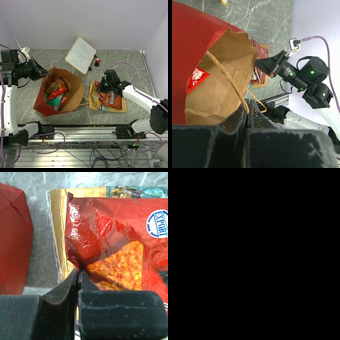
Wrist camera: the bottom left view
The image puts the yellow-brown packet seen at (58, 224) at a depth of 17.3 cm.
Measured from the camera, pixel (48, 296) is 7.5 cm away.
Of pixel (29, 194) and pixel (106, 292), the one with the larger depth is pixel (29, 194).
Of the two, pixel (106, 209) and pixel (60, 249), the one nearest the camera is pixel (106, 209).
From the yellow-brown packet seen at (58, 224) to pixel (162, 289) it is 14.4 cm.
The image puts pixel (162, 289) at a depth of 15.2 cm.
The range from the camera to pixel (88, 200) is 12.9 cm.
